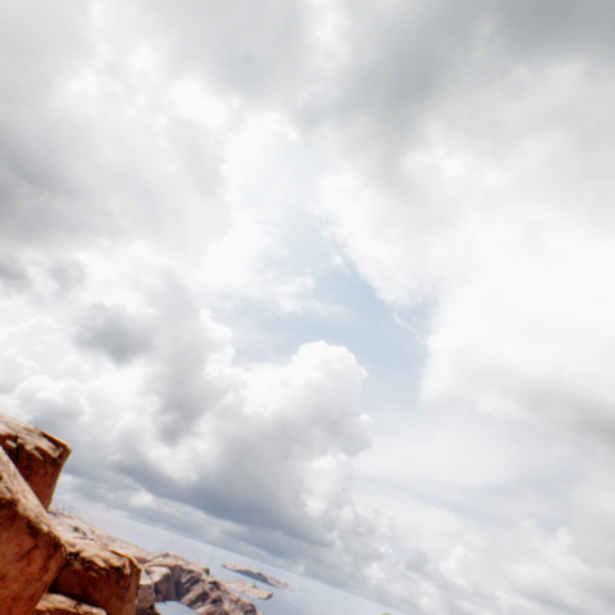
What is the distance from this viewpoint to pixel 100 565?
44638 mm

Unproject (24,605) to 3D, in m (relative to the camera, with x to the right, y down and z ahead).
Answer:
(-18.65, 19.74, 26.70)

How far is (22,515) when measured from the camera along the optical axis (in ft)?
89.1

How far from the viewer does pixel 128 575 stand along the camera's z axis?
1860 inches

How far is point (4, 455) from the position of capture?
29863 mm

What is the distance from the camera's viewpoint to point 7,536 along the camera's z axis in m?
26.0

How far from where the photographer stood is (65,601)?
39.1 m

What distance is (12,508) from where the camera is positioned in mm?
26600

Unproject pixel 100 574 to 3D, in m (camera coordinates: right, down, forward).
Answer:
(-22.24, 28.83, 43.50)

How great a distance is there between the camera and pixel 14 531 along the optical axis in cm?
2648

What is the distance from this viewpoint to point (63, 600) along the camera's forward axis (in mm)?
38990
